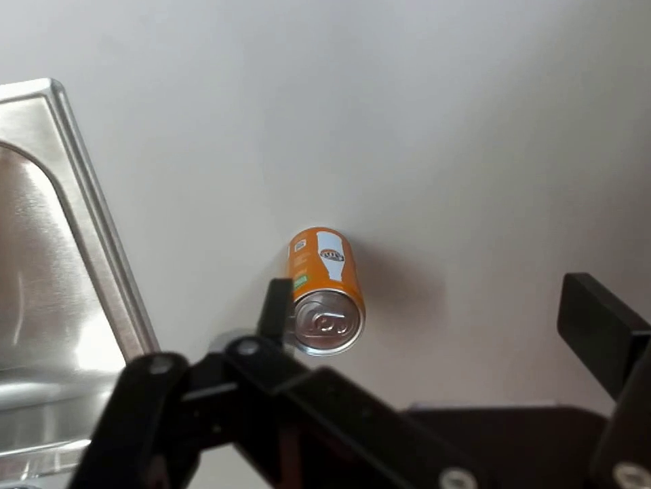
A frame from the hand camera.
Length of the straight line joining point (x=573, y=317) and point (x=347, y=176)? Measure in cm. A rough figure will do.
~26 centimeters

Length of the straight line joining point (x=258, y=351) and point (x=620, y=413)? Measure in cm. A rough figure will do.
~7 centimeters

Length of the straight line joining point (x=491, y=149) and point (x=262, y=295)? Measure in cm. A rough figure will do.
~23 centimeters

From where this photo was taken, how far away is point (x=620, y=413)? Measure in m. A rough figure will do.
~0.09 meters

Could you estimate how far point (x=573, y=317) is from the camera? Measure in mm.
~151 millimeters

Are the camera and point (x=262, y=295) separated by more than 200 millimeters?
Yes

